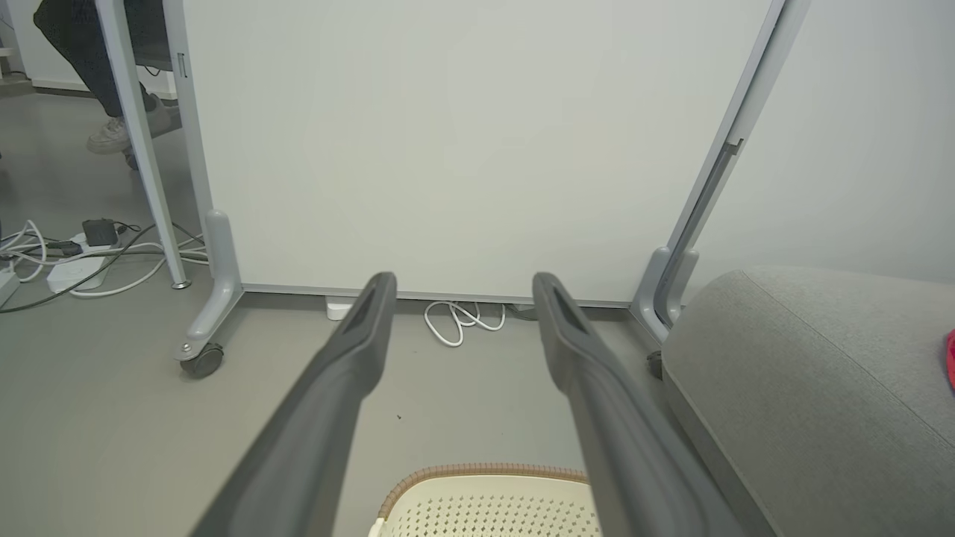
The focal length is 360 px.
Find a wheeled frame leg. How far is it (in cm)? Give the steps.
Position in the image: (197, 353)
Edge pixels: (196, 376), (230, 228)
Size in pixels = √((230 − 196)² + (376 − 228)²) = 152 px
Real size ≈ 27.9 cm
Depth = focal length × real size ÷ size in pixels = 360 × 27.9 ÷ 152 = 66.1 cm
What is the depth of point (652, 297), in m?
0.903
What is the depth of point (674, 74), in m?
0.652
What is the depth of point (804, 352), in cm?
43.9
